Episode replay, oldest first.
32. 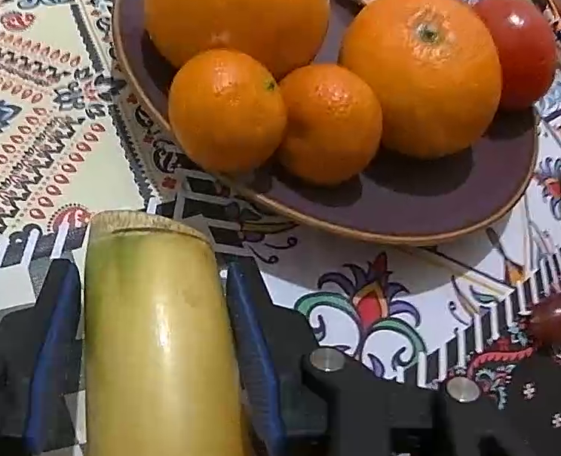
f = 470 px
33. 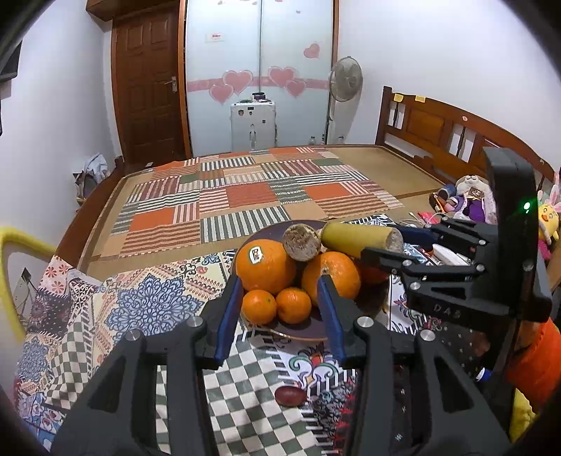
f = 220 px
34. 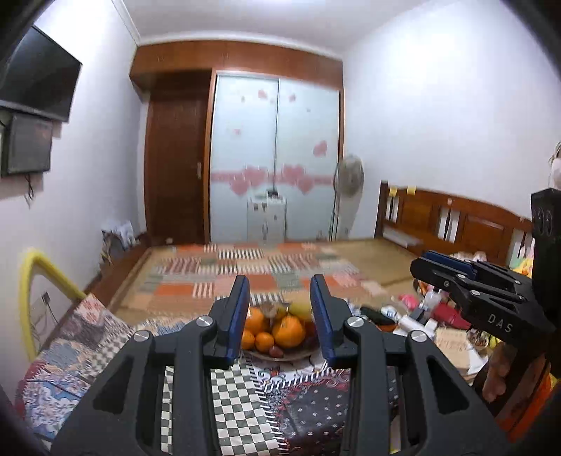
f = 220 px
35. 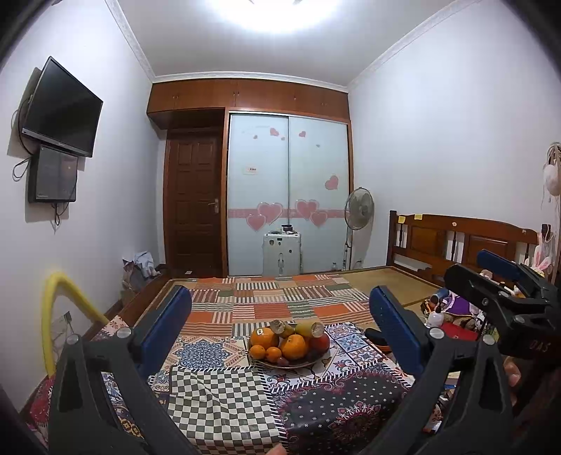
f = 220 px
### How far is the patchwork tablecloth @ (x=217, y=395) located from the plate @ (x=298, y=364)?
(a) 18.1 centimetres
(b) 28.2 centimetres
(a) 18.1 centimetres

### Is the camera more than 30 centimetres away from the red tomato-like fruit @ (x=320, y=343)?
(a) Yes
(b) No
(a) Yes

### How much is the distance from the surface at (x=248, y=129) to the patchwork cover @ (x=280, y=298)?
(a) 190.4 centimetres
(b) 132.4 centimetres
(a) 190.4 centimetres

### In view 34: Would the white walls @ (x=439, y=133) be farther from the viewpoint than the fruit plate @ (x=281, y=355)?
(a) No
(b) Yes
(b) Yes

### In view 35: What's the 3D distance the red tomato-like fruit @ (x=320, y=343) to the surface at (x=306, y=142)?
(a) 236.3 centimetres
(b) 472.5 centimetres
(a) 236.3 centimetres

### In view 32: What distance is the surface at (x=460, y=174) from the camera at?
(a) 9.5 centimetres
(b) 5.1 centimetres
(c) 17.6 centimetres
(c) 17.6 centimetres

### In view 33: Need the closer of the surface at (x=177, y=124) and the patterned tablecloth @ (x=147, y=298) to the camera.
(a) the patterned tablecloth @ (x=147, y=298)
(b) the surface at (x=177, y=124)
(a) the patterned tablecloth @ (x=147, y=298)

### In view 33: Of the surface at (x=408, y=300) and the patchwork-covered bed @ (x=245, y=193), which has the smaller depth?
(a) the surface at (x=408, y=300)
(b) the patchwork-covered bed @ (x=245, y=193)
(a) the surface at (x=408, y=300)

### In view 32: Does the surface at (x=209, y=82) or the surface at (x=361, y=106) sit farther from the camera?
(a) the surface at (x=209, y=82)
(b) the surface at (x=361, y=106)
(b) the surface at (x=361, y=106)

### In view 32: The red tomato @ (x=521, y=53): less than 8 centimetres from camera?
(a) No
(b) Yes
(a) No

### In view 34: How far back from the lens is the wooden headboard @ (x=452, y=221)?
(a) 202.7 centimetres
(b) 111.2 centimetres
(b) 111.2 centimetres

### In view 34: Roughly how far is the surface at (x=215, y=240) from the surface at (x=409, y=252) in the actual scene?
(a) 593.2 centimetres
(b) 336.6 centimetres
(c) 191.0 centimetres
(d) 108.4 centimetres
(c) 191.0 centimetres

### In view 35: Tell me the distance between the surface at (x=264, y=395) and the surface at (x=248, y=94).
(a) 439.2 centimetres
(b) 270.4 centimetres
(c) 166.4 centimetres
(b) 270.4 centimetres

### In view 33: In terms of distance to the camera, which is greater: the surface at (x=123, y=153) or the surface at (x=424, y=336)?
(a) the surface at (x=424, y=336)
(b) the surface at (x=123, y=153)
(b) the surface at (x=123, y=153)

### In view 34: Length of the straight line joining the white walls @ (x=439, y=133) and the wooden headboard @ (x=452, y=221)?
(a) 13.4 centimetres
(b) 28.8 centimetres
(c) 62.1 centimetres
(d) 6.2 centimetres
(c) 62.1 centimetres

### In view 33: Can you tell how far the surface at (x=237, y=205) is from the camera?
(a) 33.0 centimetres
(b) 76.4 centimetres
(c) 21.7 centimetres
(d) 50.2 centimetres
(b) 76.4 centimetres

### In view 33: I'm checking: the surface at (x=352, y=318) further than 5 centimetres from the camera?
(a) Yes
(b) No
(a) Yes

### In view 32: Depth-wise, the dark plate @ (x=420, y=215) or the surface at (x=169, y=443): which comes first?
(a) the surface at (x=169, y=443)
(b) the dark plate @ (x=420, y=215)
(a) the surface at (x=169, y=443)

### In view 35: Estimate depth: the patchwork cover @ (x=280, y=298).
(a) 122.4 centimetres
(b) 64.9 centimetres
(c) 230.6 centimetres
(a) 122.4 centimetres

